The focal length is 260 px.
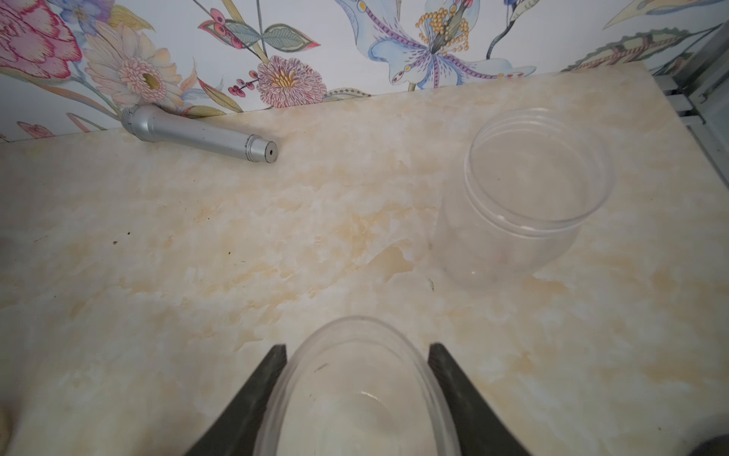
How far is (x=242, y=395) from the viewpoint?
2.77 inches

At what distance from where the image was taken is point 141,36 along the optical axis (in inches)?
11.20

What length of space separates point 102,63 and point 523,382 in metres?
0.540

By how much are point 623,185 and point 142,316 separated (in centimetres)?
48.2

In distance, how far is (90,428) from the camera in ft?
0.743

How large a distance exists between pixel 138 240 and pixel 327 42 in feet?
1.016

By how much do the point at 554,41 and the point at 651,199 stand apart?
17.3 centimetres

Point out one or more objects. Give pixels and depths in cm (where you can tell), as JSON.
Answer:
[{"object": "emptied jar", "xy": [356, 395]}, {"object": "tabletop", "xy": [196, 276], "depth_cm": 27.1}]

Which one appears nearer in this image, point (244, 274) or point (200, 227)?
point (244, 274)

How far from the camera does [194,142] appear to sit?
0.332 m

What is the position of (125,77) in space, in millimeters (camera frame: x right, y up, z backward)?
(-299, 170, -328)

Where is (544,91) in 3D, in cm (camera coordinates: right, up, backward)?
(21.6, 13.5, -29.0)

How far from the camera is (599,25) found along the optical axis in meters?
0.255

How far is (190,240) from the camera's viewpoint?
29.2 cm

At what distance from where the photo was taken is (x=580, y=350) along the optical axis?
18.9 cm

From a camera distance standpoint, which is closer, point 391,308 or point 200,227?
point 391,308

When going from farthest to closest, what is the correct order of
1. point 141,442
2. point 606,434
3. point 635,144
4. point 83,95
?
point 83,95 → point 635,144 → point 141,442 → point 606,434

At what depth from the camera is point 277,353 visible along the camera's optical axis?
0.088 m
